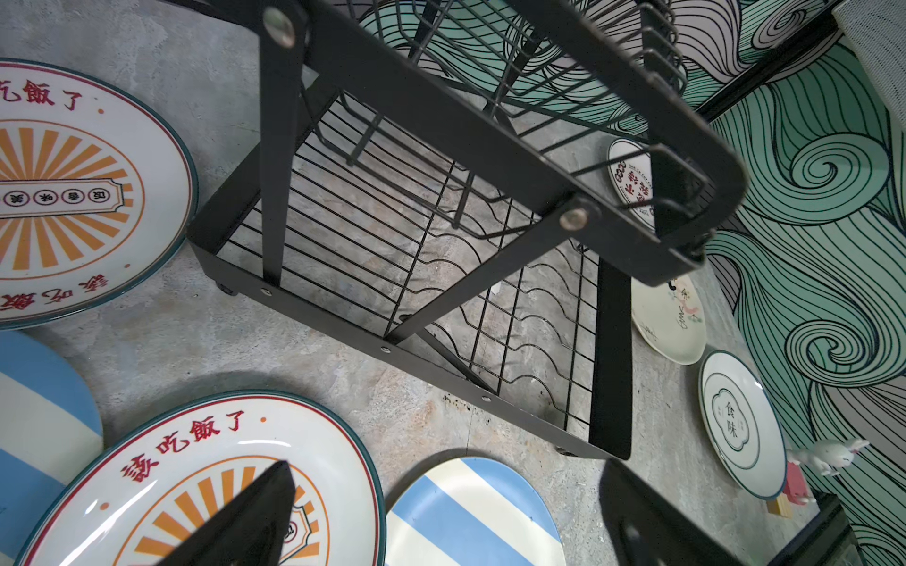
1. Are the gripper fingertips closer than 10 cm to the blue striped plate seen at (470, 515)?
nope
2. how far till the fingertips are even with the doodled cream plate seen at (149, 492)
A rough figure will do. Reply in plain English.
The fingertips would come level with the doodled cream plate seen at (149, 492) after a forward move of 7 cm.
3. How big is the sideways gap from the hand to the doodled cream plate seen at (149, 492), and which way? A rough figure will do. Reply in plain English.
In the left-right direction, the doodled cream plate seen at (149, 492) is displaced from the claw by 19 cm to the left.
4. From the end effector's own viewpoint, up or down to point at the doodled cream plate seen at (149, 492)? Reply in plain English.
Per the wrist feed, pointing the jaws at the doodled cream plate seen at (149, 492) needs a move down.
